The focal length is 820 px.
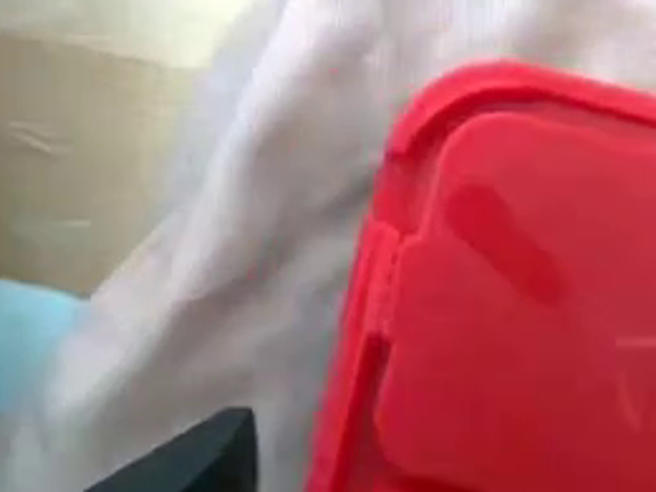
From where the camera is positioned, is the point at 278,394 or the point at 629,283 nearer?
the point at 629,283

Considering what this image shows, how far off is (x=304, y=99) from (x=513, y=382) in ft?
0.292

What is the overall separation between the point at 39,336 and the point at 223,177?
2.28 inches

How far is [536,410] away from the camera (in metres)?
0.076

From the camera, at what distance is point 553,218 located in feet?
0.246

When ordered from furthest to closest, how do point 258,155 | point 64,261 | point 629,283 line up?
point 64,261 → point 258,155 → point 629,283

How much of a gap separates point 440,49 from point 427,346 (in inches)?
3.51

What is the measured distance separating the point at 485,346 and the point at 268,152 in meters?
0.085

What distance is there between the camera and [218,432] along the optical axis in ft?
0.310

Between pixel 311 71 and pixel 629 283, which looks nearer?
pixel 629 283

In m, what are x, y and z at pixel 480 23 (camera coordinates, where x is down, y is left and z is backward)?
(-0.041, -0.028, -0.152)

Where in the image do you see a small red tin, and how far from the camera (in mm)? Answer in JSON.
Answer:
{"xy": [591, 402], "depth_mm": 75}

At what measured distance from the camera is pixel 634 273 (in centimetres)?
7.4

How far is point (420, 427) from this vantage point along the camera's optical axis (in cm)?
7.7

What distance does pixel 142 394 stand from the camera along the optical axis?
15.5cm

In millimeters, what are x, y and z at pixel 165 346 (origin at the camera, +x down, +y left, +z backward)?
(19, 30, -154)

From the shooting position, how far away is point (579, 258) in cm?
7.5

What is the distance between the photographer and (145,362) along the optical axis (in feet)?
0.506

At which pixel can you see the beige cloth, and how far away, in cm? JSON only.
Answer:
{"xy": [291, 127], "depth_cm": 15.3}
